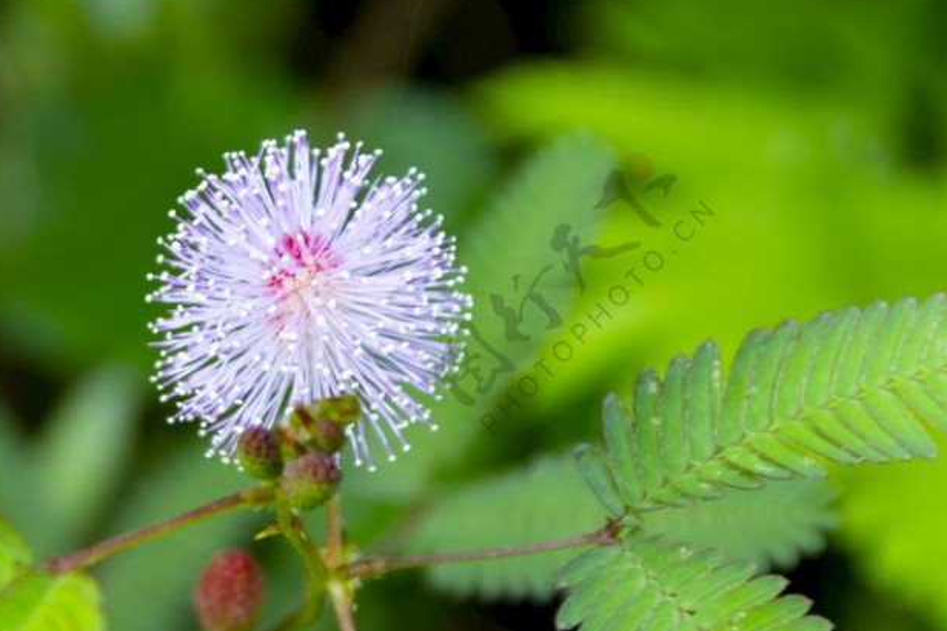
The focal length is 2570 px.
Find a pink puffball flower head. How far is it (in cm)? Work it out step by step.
Location: (305, 293)
Endpoints: (145, 297), (464, 274)
Size in pixels = √((464 − 145)² + (297 − 274)²) = 320 px
True size ≈ 2.1 cm
Depth = focal length × true size ÷ size in pixels = 2570 × 2.1 ÷ 320 = 16.9 cm
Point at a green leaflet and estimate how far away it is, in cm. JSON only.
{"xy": [824, 396], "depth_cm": 15.6}
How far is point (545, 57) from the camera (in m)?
0.203
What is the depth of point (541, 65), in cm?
20.3
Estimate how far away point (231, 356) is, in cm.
16.5
